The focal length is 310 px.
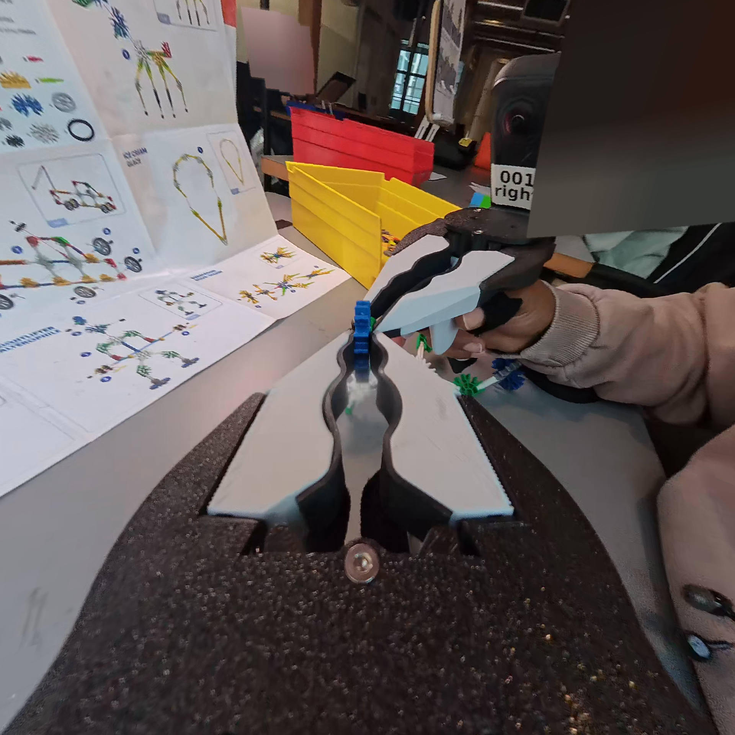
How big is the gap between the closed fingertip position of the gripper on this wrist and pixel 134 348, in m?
0.23

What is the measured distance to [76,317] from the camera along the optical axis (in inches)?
11.12

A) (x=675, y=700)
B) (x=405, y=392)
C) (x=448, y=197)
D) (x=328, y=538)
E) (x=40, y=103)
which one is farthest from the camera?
(x=448, y=197)

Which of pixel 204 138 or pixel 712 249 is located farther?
pixel 712 249

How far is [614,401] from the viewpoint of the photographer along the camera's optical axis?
0.33 metres

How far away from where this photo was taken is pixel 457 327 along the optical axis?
20.7cm

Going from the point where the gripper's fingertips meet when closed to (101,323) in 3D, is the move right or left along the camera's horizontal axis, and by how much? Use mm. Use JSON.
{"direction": "left", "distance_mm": 246}

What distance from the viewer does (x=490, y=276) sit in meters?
0.17

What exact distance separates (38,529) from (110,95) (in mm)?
361

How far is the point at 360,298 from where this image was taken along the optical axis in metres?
0.42

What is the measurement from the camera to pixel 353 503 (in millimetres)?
203

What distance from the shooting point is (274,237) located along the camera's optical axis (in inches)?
19.31

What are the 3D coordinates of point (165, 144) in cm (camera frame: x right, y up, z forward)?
(-22.2, 24.5, 33.9)

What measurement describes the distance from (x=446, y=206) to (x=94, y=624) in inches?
23.54

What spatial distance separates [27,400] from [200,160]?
31.9cm

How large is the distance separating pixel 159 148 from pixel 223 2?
0.20m

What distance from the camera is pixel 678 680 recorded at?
0.16 meters

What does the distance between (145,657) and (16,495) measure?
0.685 ft

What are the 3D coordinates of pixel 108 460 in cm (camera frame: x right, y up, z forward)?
(-16.2, -5.8, 19.3)

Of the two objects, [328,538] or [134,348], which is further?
[134,348]

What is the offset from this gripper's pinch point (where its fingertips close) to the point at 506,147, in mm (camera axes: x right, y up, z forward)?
(89, 127, 46)

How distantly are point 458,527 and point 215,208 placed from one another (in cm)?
46.9

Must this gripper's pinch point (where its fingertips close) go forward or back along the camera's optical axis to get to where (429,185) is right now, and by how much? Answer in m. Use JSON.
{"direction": "forward", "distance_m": 0.753}

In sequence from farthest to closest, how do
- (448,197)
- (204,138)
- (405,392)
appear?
1. (448,197)
2. (204,138)
3. (405,392)

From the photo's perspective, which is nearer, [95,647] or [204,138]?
[95,647]

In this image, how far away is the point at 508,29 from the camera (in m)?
4.58

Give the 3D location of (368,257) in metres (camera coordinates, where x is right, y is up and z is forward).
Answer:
(0.001, 0.148, 0.416)
